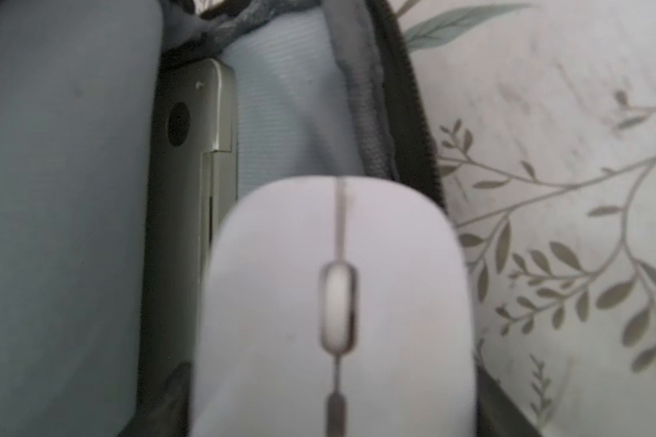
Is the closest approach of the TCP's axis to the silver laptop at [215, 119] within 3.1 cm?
No
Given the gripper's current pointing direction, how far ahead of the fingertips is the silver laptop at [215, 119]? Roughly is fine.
7 cm
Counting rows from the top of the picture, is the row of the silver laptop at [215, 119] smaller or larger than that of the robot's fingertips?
Smaller
